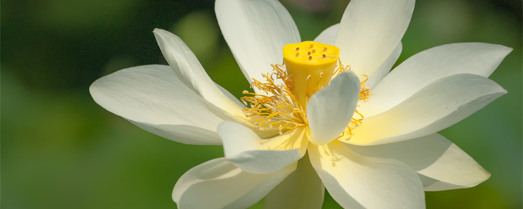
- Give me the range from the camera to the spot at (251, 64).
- 43 centimetres.
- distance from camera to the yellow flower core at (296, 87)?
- 40 centimetres.
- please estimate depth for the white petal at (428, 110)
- 37 centimetres.
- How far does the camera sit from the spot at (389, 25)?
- 42 centimetres.
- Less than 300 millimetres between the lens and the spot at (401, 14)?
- Nope.
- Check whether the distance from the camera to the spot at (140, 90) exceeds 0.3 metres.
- Yep.
